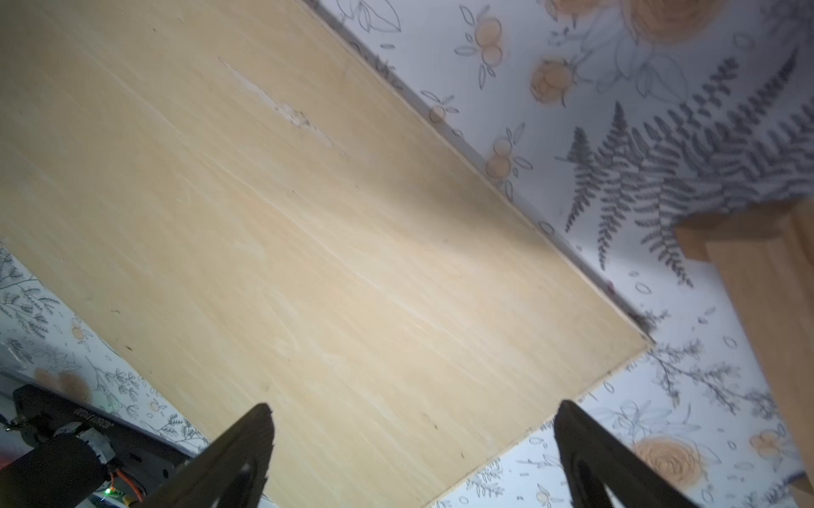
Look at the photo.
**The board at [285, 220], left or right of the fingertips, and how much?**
left 8.3 cm

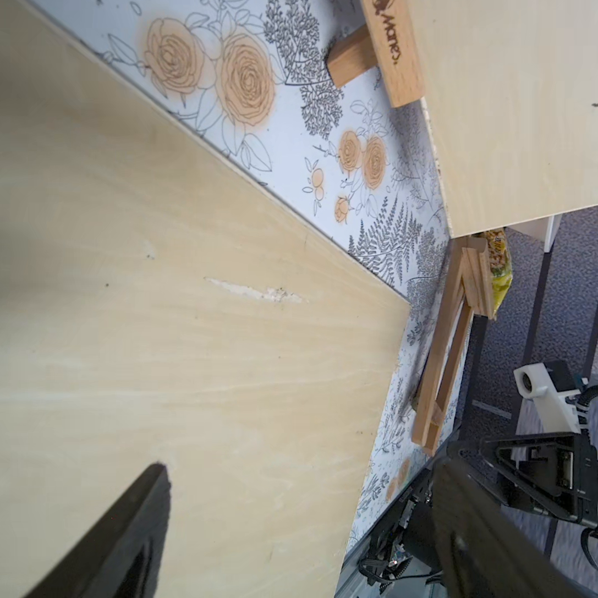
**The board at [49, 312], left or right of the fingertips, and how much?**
left 8.3 cm

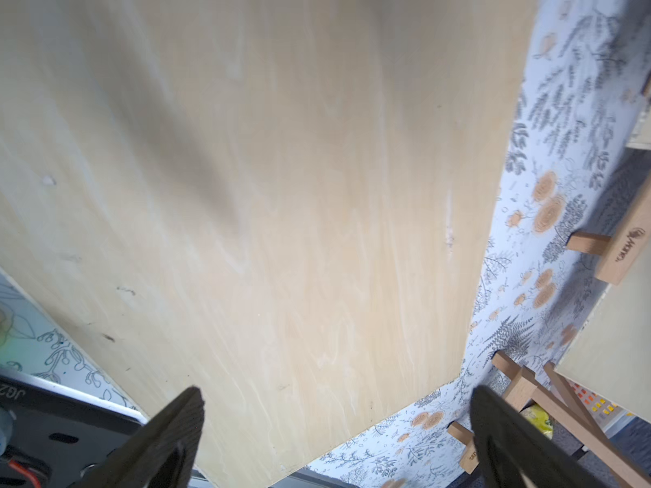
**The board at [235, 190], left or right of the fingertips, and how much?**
left 5.2 cm

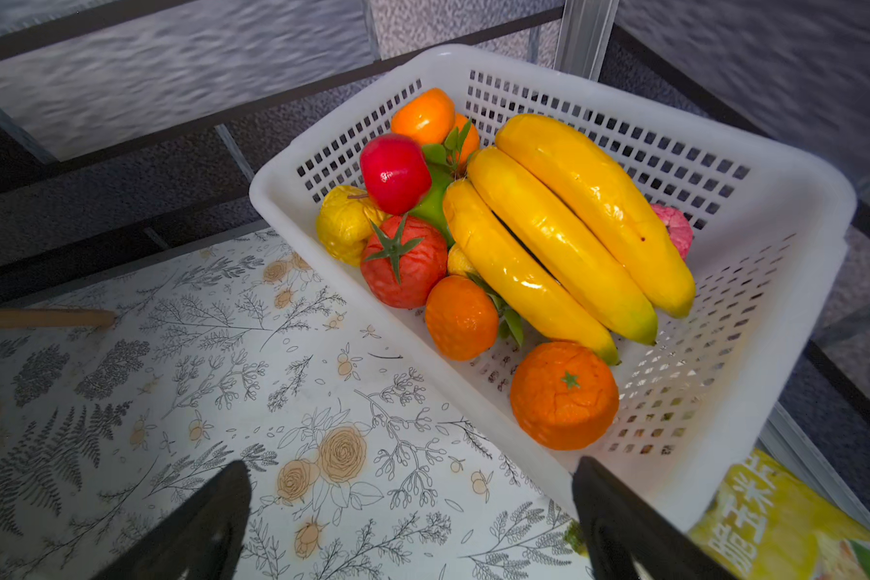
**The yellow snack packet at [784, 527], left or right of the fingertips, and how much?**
right 18.5 cm

